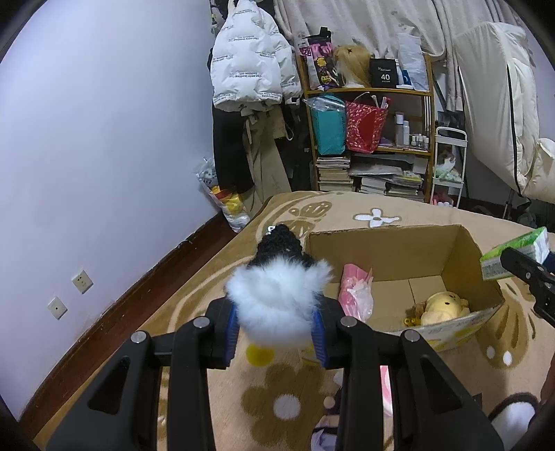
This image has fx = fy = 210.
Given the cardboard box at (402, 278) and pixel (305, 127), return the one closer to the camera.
The cardboard box at (402, 278)
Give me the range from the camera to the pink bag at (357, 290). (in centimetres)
26.0 centimetres
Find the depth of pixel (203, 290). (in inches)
14.9 inches
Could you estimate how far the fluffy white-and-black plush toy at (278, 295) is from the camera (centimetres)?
8.6 centimetres
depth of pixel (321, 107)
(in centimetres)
94.3 centimetres
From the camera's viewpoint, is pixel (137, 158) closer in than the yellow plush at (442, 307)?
Nope
